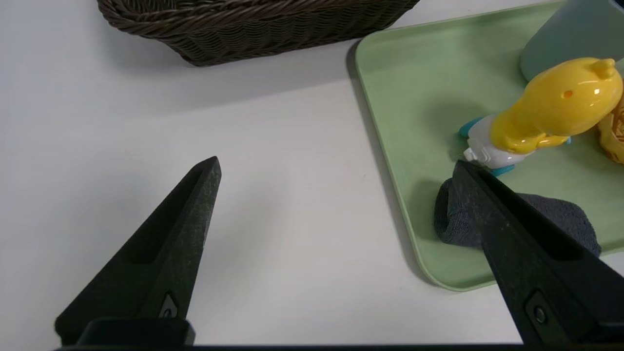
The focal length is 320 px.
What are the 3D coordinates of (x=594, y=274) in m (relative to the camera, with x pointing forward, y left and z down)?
(0.068, -0.062, 0.021)

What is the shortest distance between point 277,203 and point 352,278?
95 millimetres

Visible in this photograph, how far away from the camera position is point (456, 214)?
0.797ft

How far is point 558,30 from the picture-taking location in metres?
0.274

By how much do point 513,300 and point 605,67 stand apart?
0.196 meters

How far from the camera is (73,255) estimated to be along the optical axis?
0.275 meters

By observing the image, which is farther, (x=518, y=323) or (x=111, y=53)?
(x=111, y=53)

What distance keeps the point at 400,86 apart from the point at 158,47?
0.870 ft

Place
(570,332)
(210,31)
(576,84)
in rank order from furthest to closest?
(210,31), (576,84), (570,332)

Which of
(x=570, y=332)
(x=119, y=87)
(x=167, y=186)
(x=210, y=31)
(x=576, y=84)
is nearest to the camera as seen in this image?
(x=570, y=332)

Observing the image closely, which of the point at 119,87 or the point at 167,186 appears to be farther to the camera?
the point at 119,87

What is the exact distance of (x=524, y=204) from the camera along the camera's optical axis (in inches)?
3.58

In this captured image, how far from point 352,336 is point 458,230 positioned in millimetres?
122

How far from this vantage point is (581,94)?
0.200 metres

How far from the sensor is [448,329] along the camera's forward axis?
260mm

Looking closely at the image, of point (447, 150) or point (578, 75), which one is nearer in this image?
point (578, 75)

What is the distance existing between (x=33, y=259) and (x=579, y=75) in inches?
17.50

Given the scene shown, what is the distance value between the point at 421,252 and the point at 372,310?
0.217 feet

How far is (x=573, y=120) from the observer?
0.683ft

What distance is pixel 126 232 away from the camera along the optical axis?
11.09 inches

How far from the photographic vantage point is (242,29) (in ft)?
0.898

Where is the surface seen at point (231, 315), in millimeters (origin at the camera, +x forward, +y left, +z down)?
(262, 67, 116)

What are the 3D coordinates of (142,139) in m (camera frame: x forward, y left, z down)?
(0.308, 0.167, -0.037)
